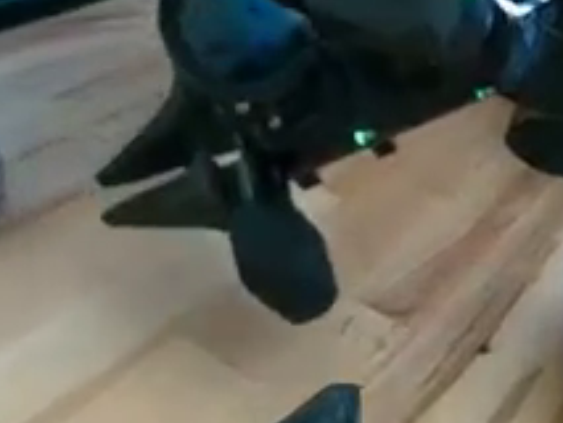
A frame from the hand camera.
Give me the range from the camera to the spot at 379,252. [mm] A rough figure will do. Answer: 520
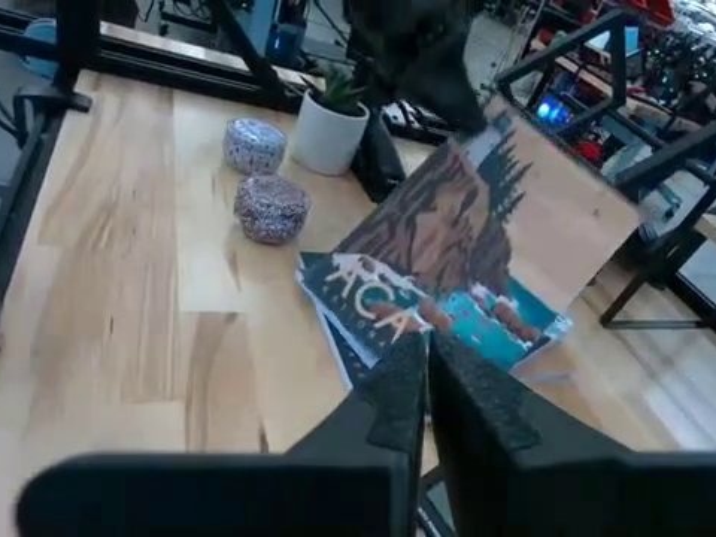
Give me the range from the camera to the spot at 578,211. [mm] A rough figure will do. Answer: 316
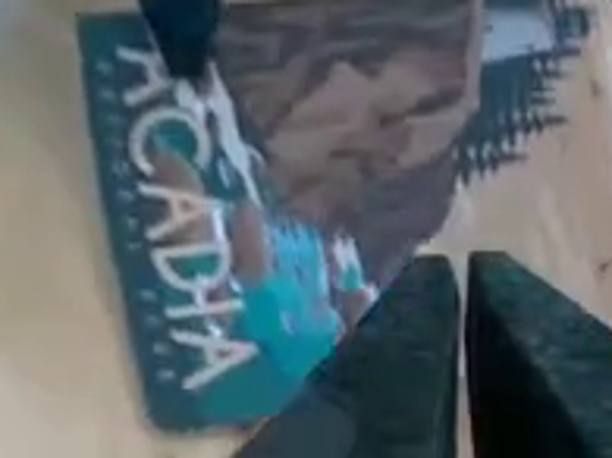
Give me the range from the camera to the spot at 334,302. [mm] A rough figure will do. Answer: 368
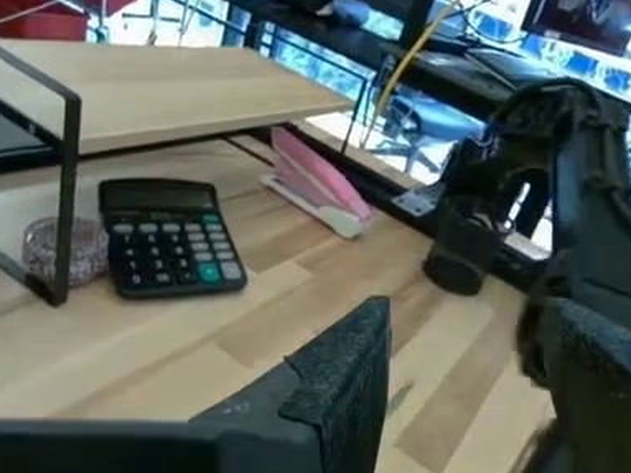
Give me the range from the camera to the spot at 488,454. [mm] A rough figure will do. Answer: 450
